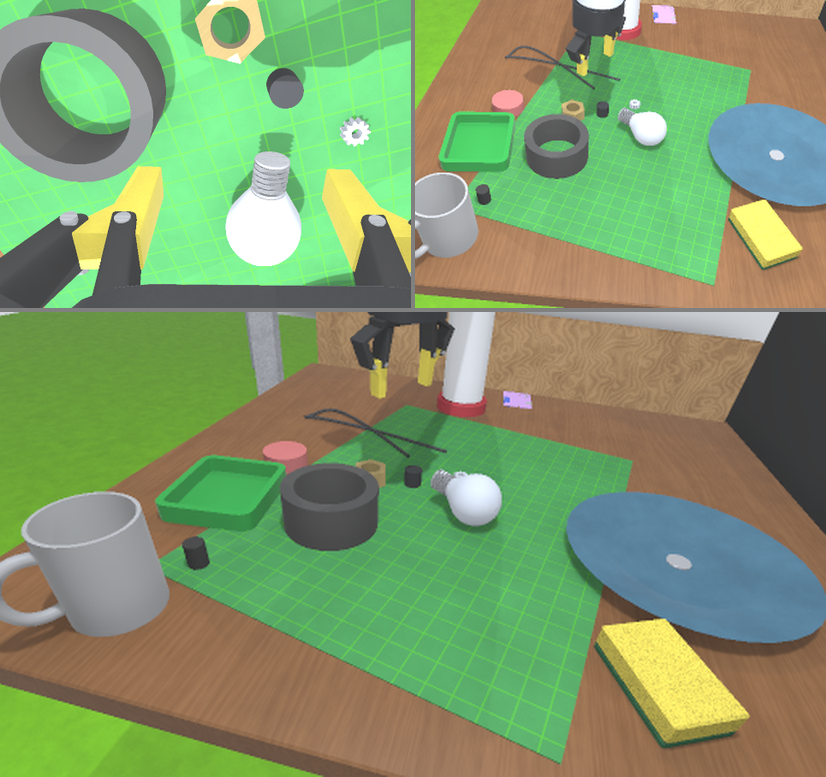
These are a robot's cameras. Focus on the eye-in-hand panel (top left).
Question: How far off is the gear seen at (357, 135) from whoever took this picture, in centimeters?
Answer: 25.2 centimeters

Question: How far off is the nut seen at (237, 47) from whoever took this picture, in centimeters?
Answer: 21.4 centimeters

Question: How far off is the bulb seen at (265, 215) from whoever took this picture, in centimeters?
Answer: 23.7 centimeters

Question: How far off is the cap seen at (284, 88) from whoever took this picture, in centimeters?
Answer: 22.2 centimeters

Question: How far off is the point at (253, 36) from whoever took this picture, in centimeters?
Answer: 21.0 centimeters

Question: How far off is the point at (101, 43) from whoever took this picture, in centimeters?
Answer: 19.1 centimeters

